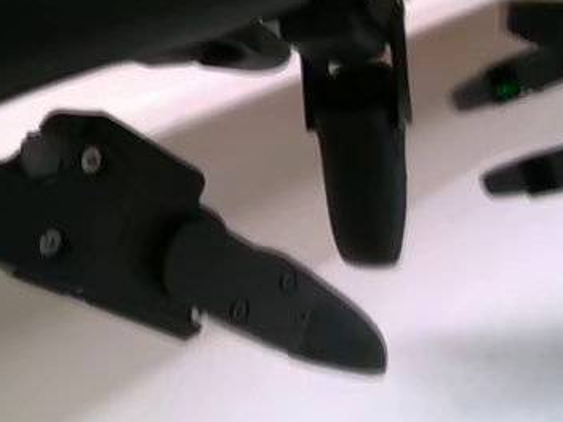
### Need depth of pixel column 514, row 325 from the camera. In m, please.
Approx. 0.322 m

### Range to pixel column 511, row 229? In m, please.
Approx. 0.416 m

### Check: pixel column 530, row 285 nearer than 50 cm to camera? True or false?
True

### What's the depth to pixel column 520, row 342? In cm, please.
Approx. 30.6 cm

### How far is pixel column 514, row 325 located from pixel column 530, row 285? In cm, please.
Approx. 3.7 cm

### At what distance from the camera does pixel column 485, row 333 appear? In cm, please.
Approx. 32.6 cm

